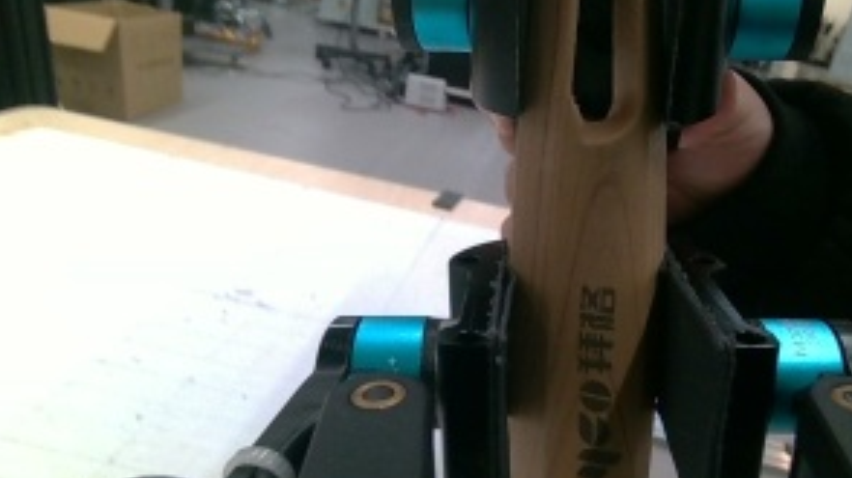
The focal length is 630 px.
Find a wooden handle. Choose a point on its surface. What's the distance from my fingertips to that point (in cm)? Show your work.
Where the fingertips would meet: pixel (572, 307), depth ≈ 11.4 cm
Wooden handle: pixel (589, 163), depth ≈ 8.1 cm
Ahead = object depth - fingertip depth = 8.1 - 11.4 = -3.3 cm
Right of the fingertips ≈ -0.1 cm
Down from the fingertips ≈ -2.1 cm
Straight-line distance = √(ahead² + right² + down²) = √((-3.3)² + (-0.1)² + (-2.1)²) = 3.9 cm
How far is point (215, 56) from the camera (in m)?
3.435
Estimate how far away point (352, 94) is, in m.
3.335
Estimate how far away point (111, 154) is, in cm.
54.8
